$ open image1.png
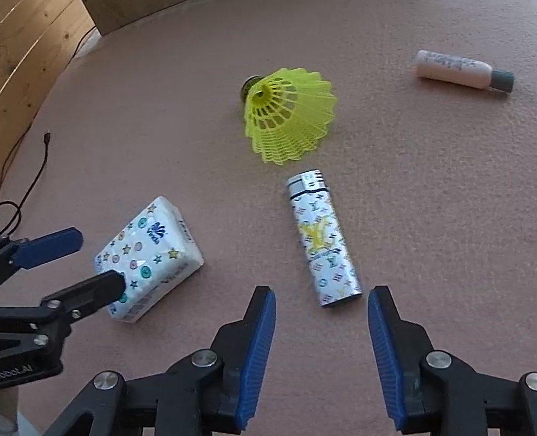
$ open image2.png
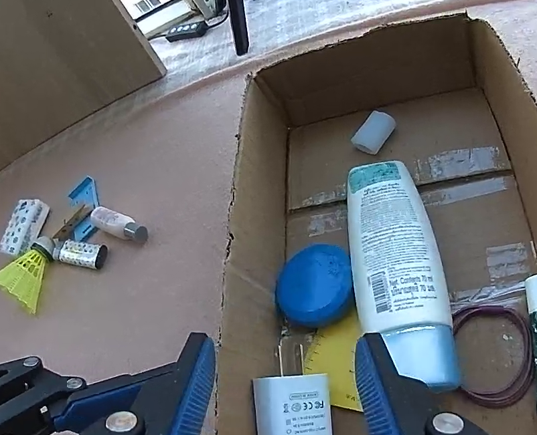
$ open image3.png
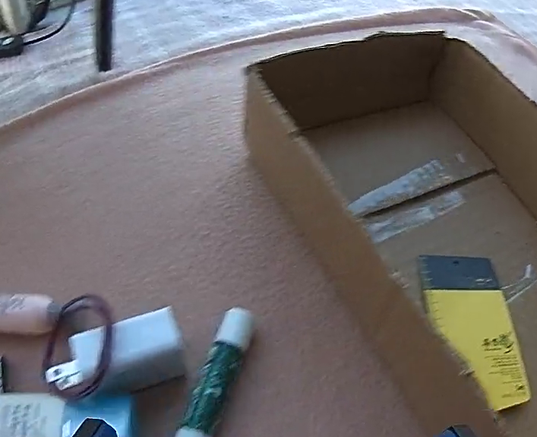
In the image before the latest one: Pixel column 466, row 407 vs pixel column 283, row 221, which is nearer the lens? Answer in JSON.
{"answer": "pixel column 466, row 407"}
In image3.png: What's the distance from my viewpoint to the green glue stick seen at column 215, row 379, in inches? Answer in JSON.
{"answer_in": 7.8}
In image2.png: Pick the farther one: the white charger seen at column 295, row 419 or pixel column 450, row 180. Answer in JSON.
{"answer": "pixel column 450, row 180"}
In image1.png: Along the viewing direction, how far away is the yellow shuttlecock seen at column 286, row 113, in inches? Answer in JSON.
{"answer_in": 8.7}
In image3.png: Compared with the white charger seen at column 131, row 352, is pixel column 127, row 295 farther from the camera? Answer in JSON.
{"answer": true}
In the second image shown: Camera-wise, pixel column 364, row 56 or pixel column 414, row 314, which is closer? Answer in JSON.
{"answer": "pixel column 414, row 314"}
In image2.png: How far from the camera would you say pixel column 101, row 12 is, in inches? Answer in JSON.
{"answer_in": 16.3}
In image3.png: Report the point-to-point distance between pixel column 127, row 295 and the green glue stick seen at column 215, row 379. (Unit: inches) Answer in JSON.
{"answer_in": 2.8}
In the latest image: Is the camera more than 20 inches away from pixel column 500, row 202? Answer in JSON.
{"answer": false}
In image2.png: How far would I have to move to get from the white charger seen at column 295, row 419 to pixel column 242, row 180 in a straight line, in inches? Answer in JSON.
{"answer_in": 5.3}
